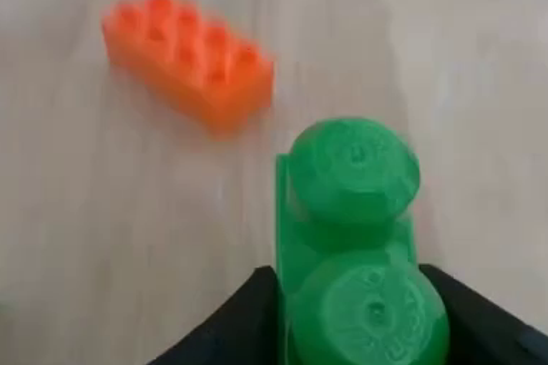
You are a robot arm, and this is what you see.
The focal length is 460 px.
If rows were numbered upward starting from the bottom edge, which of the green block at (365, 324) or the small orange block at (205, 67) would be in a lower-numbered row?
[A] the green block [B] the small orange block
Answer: A
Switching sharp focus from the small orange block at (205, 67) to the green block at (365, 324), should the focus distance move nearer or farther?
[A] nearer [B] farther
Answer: A
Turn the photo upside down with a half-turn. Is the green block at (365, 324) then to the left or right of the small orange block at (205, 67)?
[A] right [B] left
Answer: B
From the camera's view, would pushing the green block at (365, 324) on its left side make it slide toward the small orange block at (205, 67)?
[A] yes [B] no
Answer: B
